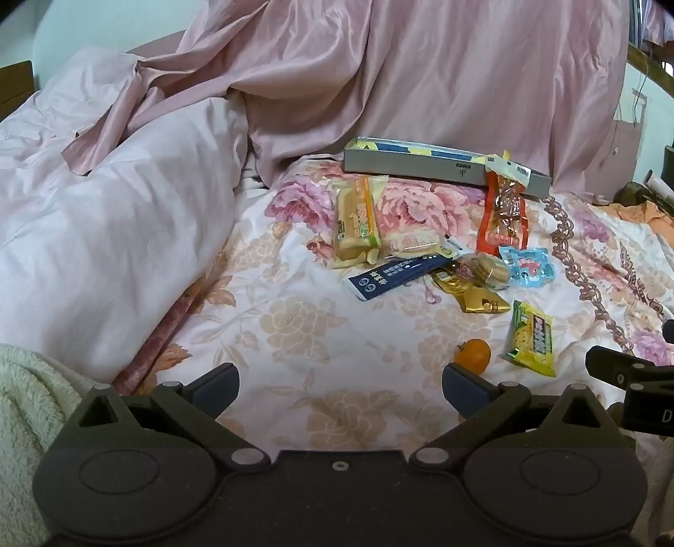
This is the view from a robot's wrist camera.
Q1. Along the viewing direction, how far away is the orange at <473, 356>?
A1. 10.4 in

Q2. Measure the orange at <473, 356> to the pink quilt at <105, 236>, straight line.
A2. 12.9 in

Q3. Report the depth value at point <393, 412>.
A3. 9.2 in

